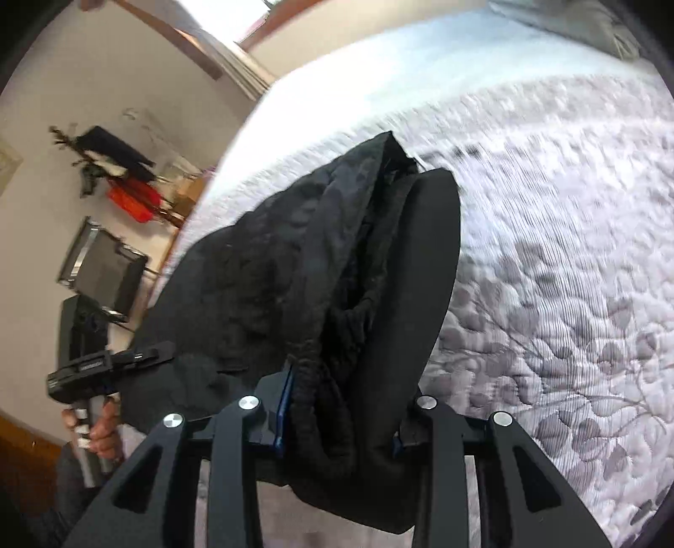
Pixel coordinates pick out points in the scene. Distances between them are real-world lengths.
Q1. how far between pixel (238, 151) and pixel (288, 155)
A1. 415 mm

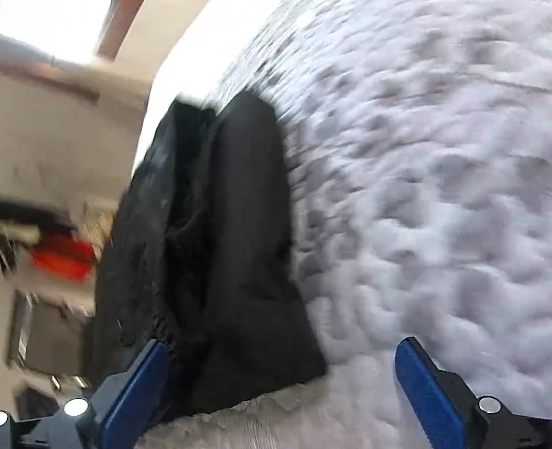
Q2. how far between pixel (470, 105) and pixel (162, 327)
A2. 190 mm

